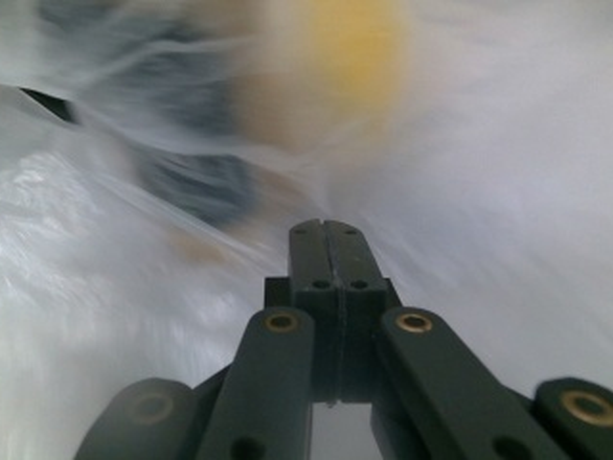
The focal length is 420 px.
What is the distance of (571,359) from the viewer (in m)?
0.154

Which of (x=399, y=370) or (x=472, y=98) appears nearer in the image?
(x=399, y=370)

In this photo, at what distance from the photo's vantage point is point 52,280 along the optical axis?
0.190 metres

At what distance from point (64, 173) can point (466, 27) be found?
8.96 inches

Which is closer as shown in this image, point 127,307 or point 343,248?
point 343,248

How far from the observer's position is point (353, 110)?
197mm

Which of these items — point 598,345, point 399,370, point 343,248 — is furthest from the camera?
point 598,345

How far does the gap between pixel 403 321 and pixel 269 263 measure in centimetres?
12.2

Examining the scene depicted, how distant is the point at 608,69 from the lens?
0.214m

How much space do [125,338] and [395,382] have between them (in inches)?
5.99

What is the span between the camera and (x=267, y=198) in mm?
194

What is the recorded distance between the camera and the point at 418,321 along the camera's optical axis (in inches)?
2.83

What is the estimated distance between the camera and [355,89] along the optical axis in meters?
0.199

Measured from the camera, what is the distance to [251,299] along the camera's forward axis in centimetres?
18.3

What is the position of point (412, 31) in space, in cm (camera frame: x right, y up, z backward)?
(5.3, 9.9, -21.1)

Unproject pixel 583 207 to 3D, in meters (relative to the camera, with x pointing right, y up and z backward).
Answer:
(0.115, 0.009, -0.179)

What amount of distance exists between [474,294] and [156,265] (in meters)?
0.140
